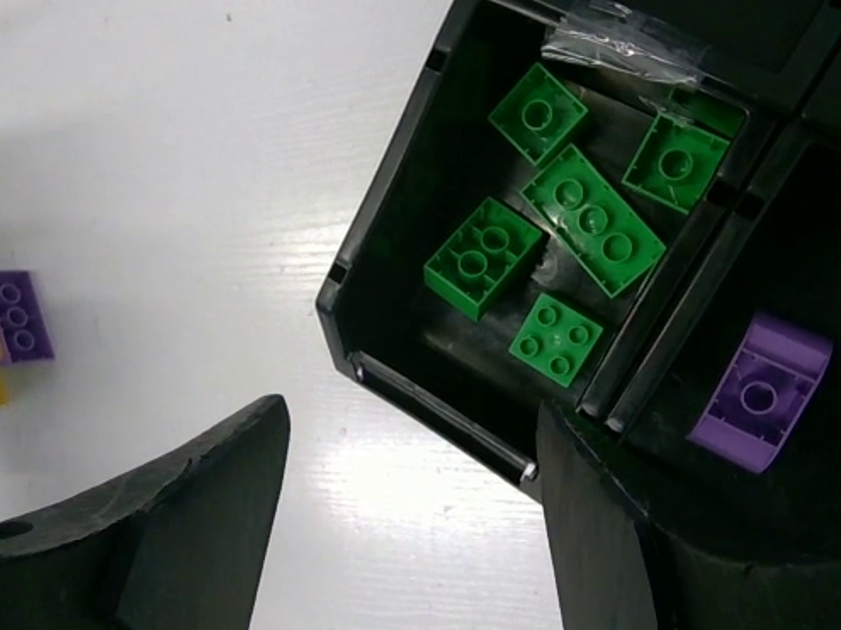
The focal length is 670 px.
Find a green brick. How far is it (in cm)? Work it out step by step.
Location: (587, 213)
Opposite edges: (566, 246), (620, 197)
Size in pixels = sqrt((620 - 566)**2 + (246 - 197)**2) = 73 px
True size ~ 3.1 cm
Distance from the camera = focal length * true size / size in pixels = 670 * 3.1 / 73 = 28.5 cm
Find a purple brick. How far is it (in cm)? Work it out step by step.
Location: (772, 377)
Opposite edges: (727, 457), (799, 327)
Size in pixels = sqrt((799 - 727)**2 + (457 - 327)**2) = 149 px
True size ~ 5.8 cm
Distance from the camera = focal length * true size / size in pixels = 670 * 5.8 / 149 = 26.1 cm
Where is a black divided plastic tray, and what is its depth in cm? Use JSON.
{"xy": [833, 247], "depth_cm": 26.5}
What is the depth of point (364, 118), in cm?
33.5
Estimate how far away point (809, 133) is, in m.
0.20
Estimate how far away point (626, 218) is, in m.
0.28
